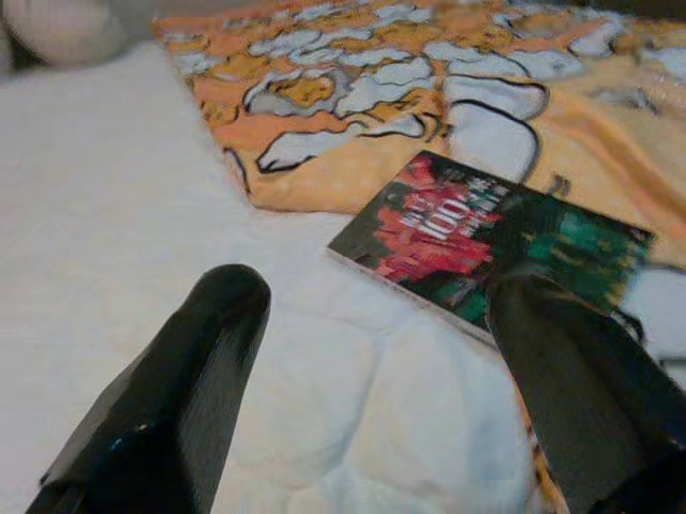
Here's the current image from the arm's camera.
The camera's distance to the book located at x=482, y=238 comes out to 33.4 cm.
Measured from the camera, pixel x=382, y=324 is 30.6 cm away.
Measured from the camera, the closer of pixel x=269, y=496 and pixel x=590, y=93 is pixel x=269, y=496.
